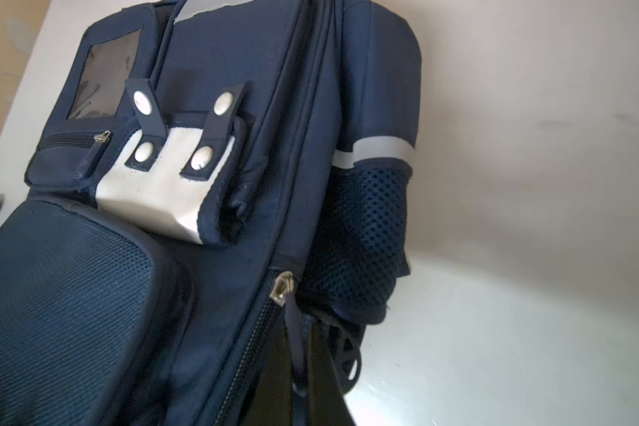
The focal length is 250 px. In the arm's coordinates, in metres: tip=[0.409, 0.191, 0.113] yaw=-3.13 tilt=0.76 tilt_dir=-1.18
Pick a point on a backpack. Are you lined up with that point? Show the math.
Backpack: at (180, 285)
Spot straight below the gripper: (340, 303)
Error right in the picture ≈ -0.051 m
Error up in the picture ≈ 0.017 m
Picture right, in the arm's axes = (cos(yaw), sin(yaw)) = (cos(-3.13), sin(-3.13)) = (-1.000, -0.012)
Picture up, in the arm's axes = (-sin(yaw), cos(yaw)) = (0.012, -1.000)
Move = error right × picture right + error up × picture up = -0.051 × (-1.000, -0.012) + 0.017 × (0.012, -1.000) = (0.051, -0.016) m
Goal = tip + move = (0.409, 0.191) + (0.051, -0.016) = (0.460, 0.175) m
Distance to move = √(0.051² + (-0.016)²) = 0.053 m
Lined up (within 0.02 m)? 0.053 ≥ 0.02, so no
